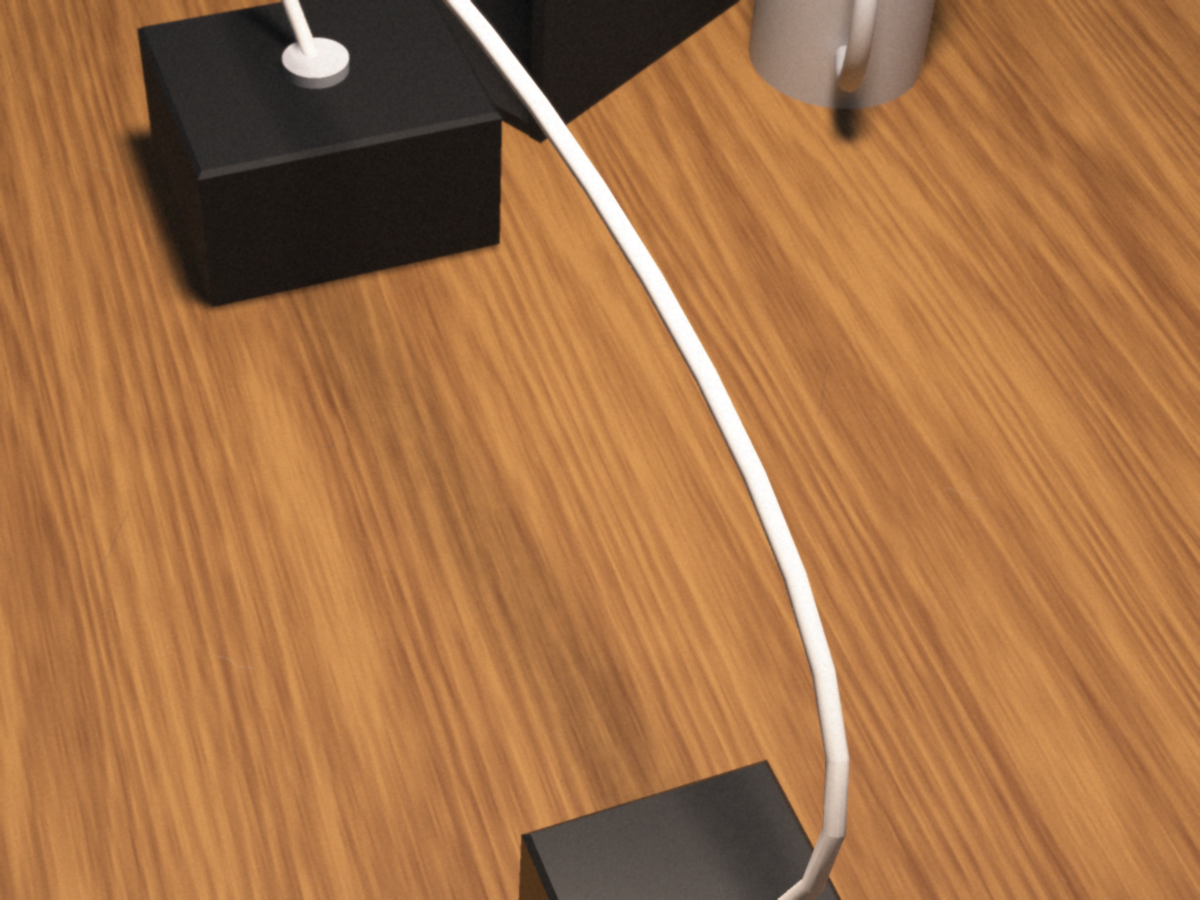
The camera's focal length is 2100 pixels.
**Question:** From the camera, how far is the spot at pixel (989, 675)? In millimeters, please. Format: JSON
**Answer:** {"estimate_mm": 688}

**Question:** Tell me the distance between the camera and the spot at pixel (432, 662). In millimeters, please. Format: JSON
**Answer:** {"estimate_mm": 681}

**Question:** Which one is farther, camera-wise: the spot at pixel (425, 440) or the spot at pixel (788, 898)? Format: JSON
**Answer:** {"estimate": "spot at pixel (425, 440)"}

**Question:** What distance separates the spot at pixel (192, 242) from the camera? In millimeters, please. Format: JSON
**Answer:** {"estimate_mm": 799}

**Question:** Say the depth of the spot at pixel (484, 2). In millimeters, please. Format: JSON
**Answer:** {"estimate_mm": 923}

**Question:** how far the spot at pixel (484, 2) from the spot at pixel (242, 518)
In millimeters, please. Format: JSON
**Answer:** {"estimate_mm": 308}

